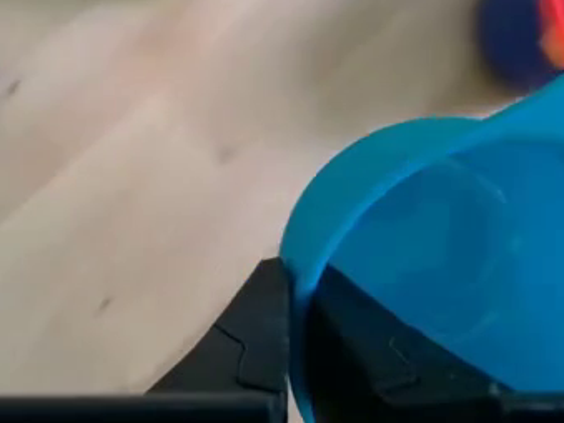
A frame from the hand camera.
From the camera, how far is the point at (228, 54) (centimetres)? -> 24.6 centimetres
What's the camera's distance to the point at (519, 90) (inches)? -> 12.1 inches
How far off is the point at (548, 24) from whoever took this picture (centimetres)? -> 24.7 centimetres
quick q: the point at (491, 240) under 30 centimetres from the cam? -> yes
